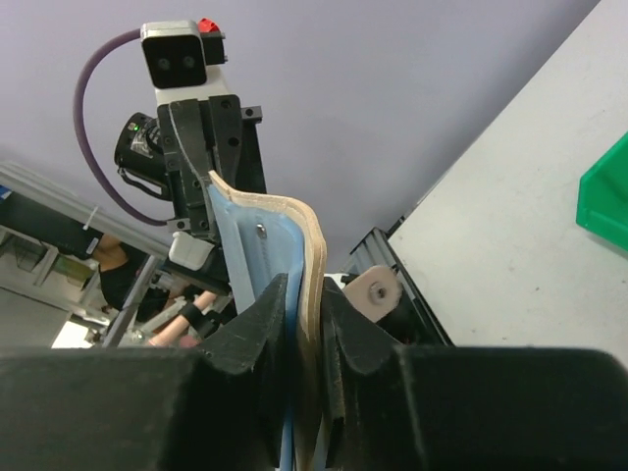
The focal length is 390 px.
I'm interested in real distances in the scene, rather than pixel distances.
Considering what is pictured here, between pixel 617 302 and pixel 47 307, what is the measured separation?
339.1 centimetres

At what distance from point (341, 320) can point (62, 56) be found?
754 mm

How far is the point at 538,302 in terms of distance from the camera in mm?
506

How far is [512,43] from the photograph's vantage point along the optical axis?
70.8 cm

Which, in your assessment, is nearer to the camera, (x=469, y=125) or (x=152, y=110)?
(x=152, y=110)

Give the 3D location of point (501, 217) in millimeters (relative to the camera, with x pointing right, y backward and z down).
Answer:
(308, -623, -27)

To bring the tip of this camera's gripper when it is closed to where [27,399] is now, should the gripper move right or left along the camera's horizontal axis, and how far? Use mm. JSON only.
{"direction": "left", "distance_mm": 20}

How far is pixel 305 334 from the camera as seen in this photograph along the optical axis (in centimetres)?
12.0

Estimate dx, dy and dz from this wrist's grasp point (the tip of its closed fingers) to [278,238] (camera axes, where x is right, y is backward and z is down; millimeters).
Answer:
(-11, -15, -17)

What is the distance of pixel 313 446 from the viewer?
0.122 meters

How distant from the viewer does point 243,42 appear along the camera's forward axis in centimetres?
65.9

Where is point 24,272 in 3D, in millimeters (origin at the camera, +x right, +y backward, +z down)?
(-2033, -2696, 270)

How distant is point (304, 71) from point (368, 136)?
0.589 ft

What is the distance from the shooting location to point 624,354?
404mm

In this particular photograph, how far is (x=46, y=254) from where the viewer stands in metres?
2.657

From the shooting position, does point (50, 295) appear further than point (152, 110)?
Yes

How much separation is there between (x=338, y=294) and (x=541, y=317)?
0.483 metres

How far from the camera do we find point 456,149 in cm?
80.9

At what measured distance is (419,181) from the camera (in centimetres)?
84.2

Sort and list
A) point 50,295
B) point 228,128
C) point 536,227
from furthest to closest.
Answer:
point 50,295, point 536,227, point 228,128

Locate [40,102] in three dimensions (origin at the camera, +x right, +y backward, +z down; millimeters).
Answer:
(-475, -668, -230)

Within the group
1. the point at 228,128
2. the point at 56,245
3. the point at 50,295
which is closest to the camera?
the point at 228,128

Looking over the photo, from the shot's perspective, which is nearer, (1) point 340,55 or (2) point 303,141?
(1) point 340,55

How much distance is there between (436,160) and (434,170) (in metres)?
0.022

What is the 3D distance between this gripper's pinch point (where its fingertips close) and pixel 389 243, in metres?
0.713

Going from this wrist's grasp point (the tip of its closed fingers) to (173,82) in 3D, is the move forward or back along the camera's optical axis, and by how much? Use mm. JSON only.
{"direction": "forward", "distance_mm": 146}

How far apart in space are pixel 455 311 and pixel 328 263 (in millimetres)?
389
